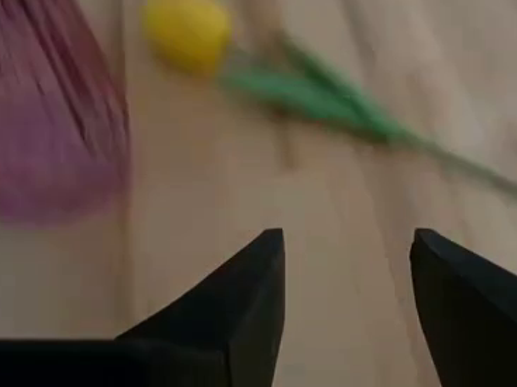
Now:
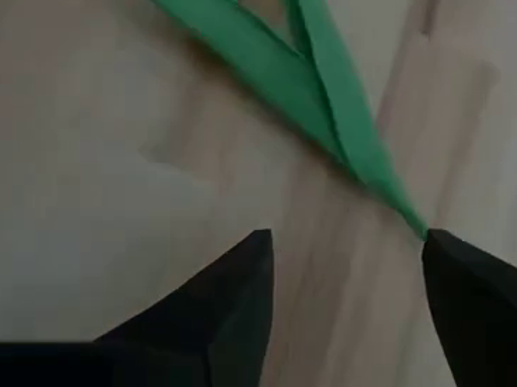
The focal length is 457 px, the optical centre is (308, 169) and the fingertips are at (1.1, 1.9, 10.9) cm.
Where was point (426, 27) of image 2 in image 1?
[369, 53]
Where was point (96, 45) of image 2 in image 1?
[219, 127]
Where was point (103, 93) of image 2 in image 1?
[238, 150]
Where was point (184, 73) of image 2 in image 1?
[271, 124]
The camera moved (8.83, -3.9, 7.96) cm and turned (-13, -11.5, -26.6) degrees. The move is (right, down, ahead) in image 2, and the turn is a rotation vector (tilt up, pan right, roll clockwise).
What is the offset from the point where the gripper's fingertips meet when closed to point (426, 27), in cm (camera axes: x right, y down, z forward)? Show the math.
Match in image 1: (369, 53)
Lens distortion: small
Without the rotation = (369, 53) rotated by (13, 11.5, 26.6) degrees = (552, -4)
Parallax in x = 552 - 426 = 126 px
Pixels from centre = 552 - 308 = 244 px
Depth = (focal length · move right - pixels from centre · move ahead) / parallax = (457 · 8.83 - 244 · 7.96) / 126 = (4035.31 - 1942.24) / 126 = 2093.07 / 126 = 16.6 cm
Right of the camera = (x - centre x) · depth / focal length = (426 - 308) · 16.6 / 457 = 4.3 cm
Down from the camera = (y - centre y) · depth / focal length = (27 - 169) · 16.6 / 457 = -5.2 cm
From the fingertips = (right, down, depth) - fingertips = (4.3, -5.2, 16.6) - (1.1, 1.9, 10.9) = (3.2, -7.1, 5.7) cm
If I closed now, would that point be between the fingertips? no
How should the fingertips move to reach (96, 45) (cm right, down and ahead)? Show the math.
Match in image 1: (219, 127)
Lens distortion: small
Without the rotation = (219, 127) rotated by (13, 11.5, 26.6) degrees = (360, 7)
Parallax in x = 360 - 96 = 264 px
Pixels from centre = 360 - 308 = 52 px
Depth = (focal length · move right - pixels from centre · move ahead) / parallax = (457 · 8.83 - 52 · 7.96) / 264 = (4035.31 - 413.92) / 264 = 3621.39 / 264 = 13.7 cm
Right of the camera = (x - centre x) · depth / focal length = (96 - 308) · 13.7 / 457 = -6.4 cm
Down from the camera = (y - centre y) · depth / focal length = (45 - 169) · 13.7 / 457 = -3.7 cm
From the fingertips = (right, down, depth) - fingertips = (-6.4, -3.7, 13.7) - (1.1, 1.9, 10.9) = (-7.5, -5.6, 2.8) cm
If I closed now, would that point be between the fingertips? no
